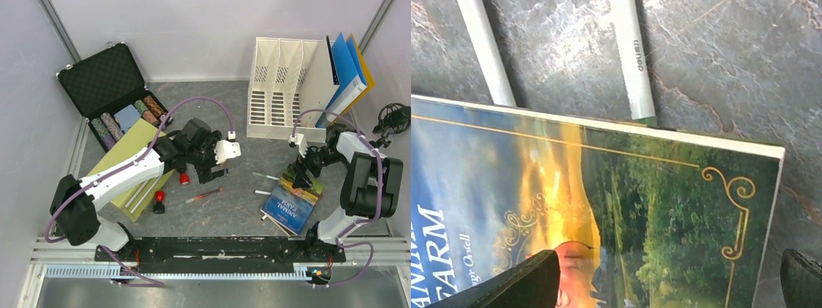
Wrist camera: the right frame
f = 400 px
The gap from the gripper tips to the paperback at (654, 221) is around 2.0 centimetres.
